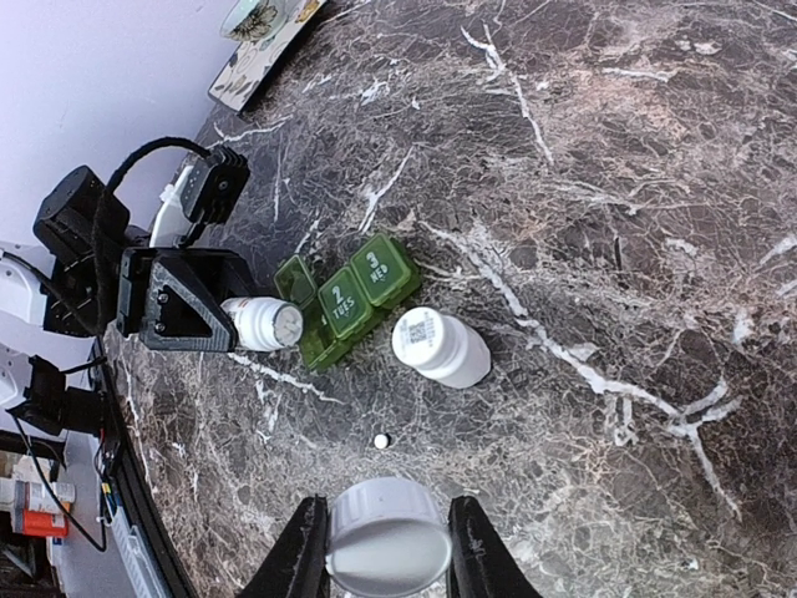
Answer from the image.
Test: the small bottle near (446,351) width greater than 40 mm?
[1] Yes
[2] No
[2]
